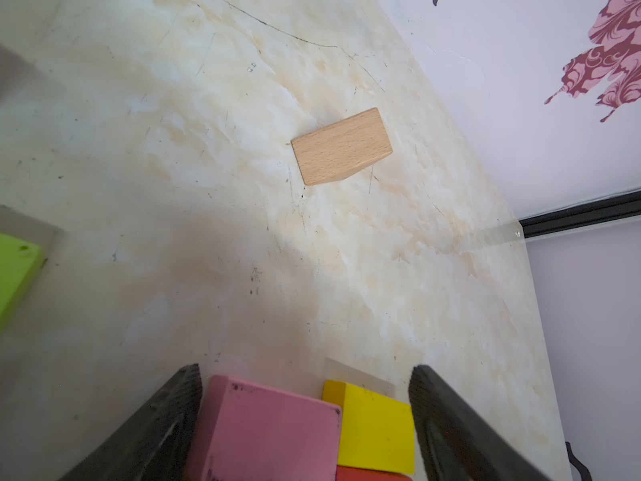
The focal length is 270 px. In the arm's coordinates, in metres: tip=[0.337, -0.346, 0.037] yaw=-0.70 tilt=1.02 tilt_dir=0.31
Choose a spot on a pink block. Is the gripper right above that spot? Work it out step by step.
Pink block: pixel (248, 426)
Going straight down, the gripper lands at: (257, 374)
Error right in the picture ≈ -0.014 m
Error up in the picture ≈ -0.012 m
Picture right, in the arm's axes = (cos(yaw), sin(yaw)) = (cos(-0.70), sin(-0.70)) = (0.765, -0.644)
Picture up, in the arm's axes = (-sin(yaw), cos(yaw)) = (0.644, 0.765)
Move = error right · picture right + error up · picture up = -0.014 · (0.765, -0.644) + (-0.012) · (0.644, 0.765) = (-0.018, 0.000) m
Goal = tip + move = (0.337, -0.346) + (-0.018, 0.000) = (0.319, -0.346) m
Distance to move = √((-0.018)² + 0.000²) = 0.018 m
Lined up (within 0.02 m)? 0.018 < 0.02, so yes
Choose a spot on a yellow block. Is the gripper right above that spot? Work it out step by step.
Yellow block: pixel (376, 425)
Going straight down, the gripper lands at: (257, 374)
Error right in the picture ≈ 0.062 m
Error up in the picture ≈ -0.025 m
Picture right, in the arm's axes = (cos(yaw), sin(yaw)) = (cos(-0.70), sin(-0.70)) = (0.765, -0.644)
Picture up, in the arm's axes = (-sin(yaw), cos(yaw)) = (0.644, 0.765)
Move = error right · picture right + error up · picture up = 0.062 · (0.765, -0.644) + (-0.025) · (0.644, 0.765) = (0.031, -0.059) m
Goal = tip + move = (0.337, -0.346) + (0.031, -0.059) = (0.368, -0.405) m
Distance to move = √(0.031² + (-0.059)²) = 0.067 m
Lined up (within 0.02 m)? 0.067 ≥ 0.02, so no
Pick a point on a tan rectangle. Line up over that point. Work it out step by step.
Tan rectangle: pixel (339, 149)
Going straight down, the gripper lands at: (257, 374)
Error right in the picture ≈ 0.039 m
Error up in the picture ≈ 0.114 m
Picture right, in the arm's axes = (cos(yaw), sin(yaw)) = (cos(-0.70), sin(-0.70)) = (0.765, -0.644)
Picture up, in the arm's axes = (-sin(yaw), cos(yaw)) = (0.644, 0.765)
Move = error right · picture right + error up · picture up = 0.039 · (0.765, -0.644) + 0.114 · (0.644, 0.765) = (0.103, 0.062) m
Goal = tip + move = (0.337, -0.346) + (0.103, 0.062) = (0.440, -0.284) m
Distance to move = √(0.103² + 0.062²) = 0.120 m
Already lined up (within 0.02 m)? 0.120 ≥ 0.02, so no
